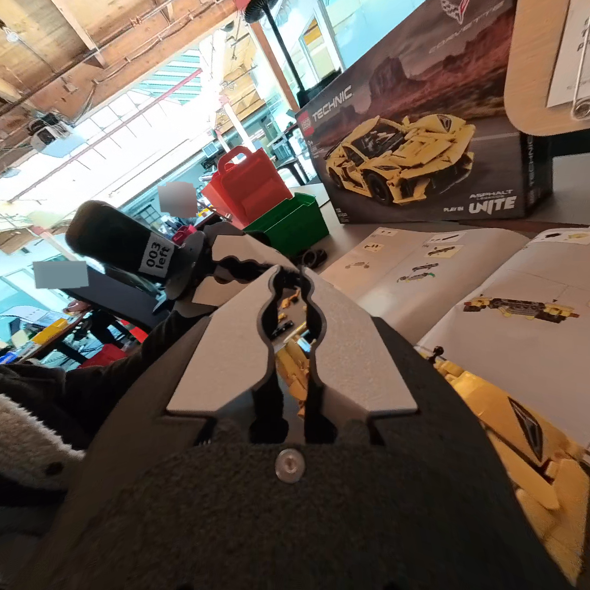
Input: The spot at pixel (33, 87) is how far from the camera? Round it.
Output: The camera is 3.58 metres from the spot at pixel (33, 87).
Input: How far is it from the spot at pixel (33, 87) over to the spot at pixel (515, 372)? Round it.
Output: It comes to 6.05 metres.
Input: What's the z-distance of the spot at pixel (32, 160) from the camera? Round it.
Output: Maybe 4.12 metres.
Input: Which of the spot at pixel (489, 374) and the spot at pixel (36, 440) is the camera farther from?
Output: The spot at pixel (36, 440) is further.
